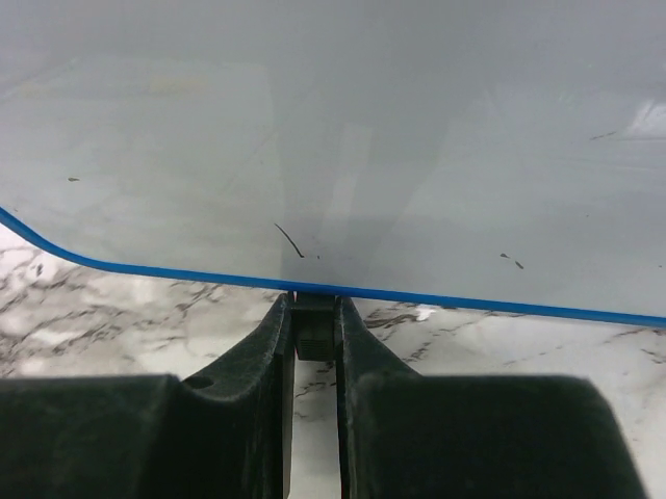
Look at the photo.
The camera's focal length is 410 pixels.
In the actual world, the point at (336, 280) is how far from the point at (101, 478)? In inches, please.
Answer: approx. 4.3 in
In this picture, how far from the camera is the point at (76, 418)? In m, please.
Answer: approx. 0.033 m
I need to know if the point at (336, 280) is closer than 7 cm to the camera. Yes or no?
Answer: no
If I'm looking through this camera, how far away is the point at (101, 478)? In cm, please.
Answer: approx. 3.1 cm
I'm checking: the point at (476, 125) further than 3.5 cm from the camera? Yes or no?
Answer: yes
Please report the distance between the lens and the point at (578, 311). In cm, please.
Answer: approx. 13.5 cm
